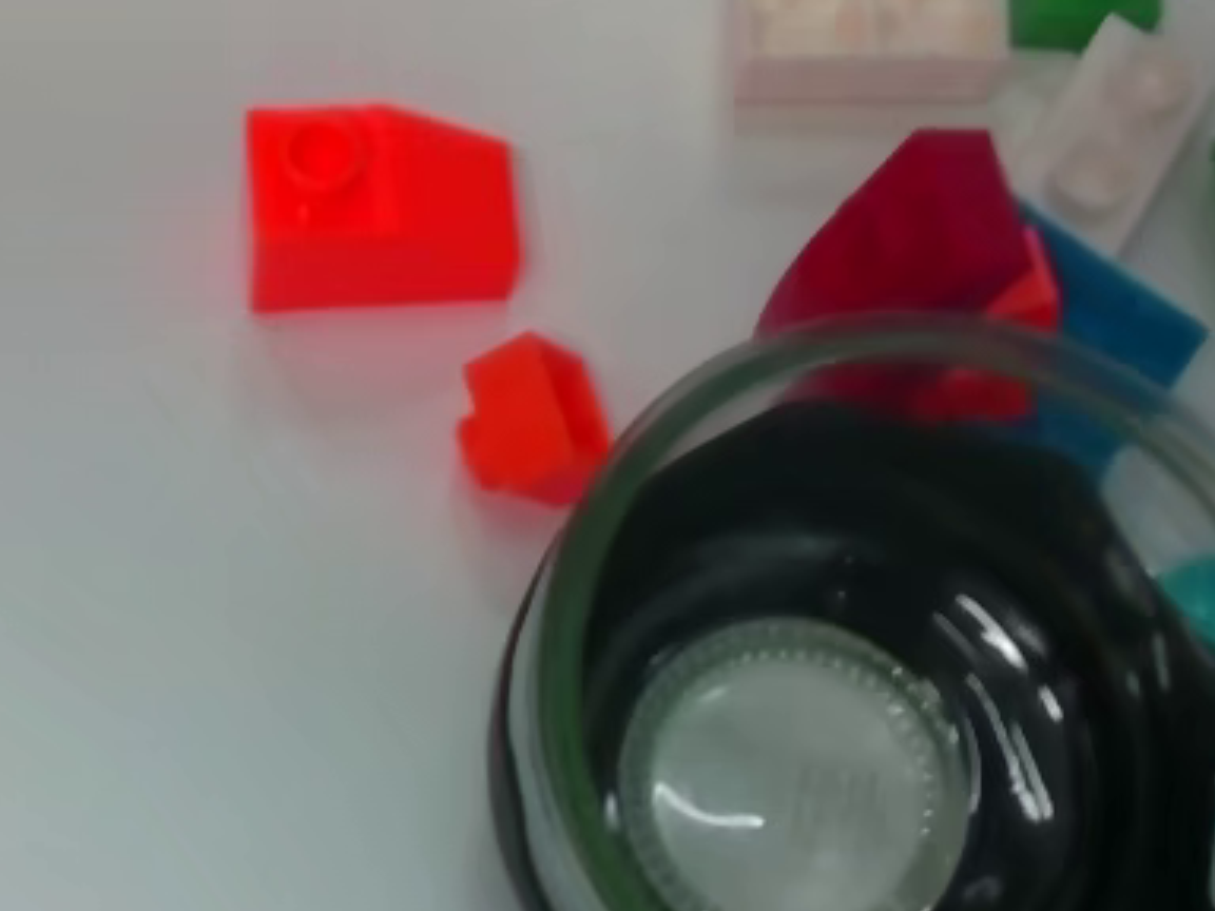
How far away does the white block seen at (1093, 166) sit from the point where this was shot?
I'd estimate 0.236 metres.
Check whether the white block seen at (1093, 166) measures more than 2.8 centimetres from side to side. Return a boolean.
false
